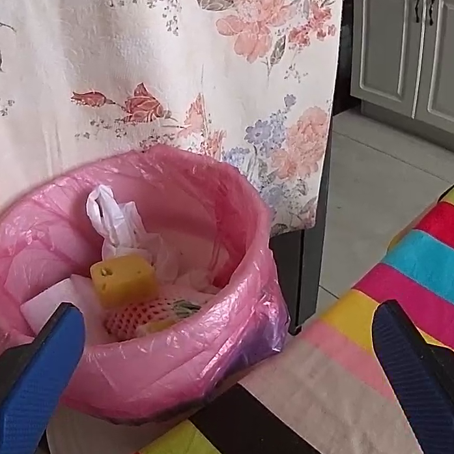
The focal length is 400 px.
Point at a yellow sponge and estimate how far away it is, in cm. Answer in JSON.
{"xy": [126, 279], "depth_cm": 32.8}
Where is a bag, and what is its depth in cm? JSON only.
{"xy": [191, 199], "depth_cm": 40.2}
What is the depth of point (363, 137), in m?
1.82
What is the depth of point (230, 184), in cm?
35.4
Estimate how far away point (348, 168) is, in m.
1.62
